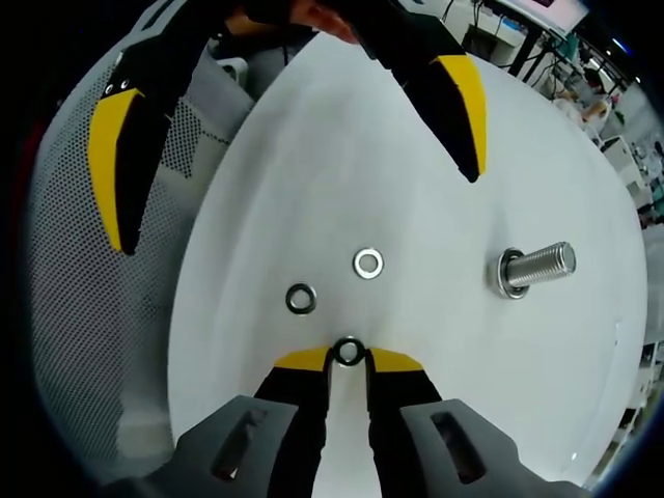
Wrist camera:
Q: Locate a small steel washer and estimate the distance from the camera (cm).
A: (349, 351), 12.1 centimetres
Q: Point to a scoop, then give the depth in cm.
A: The camera can't see the scoop from here.
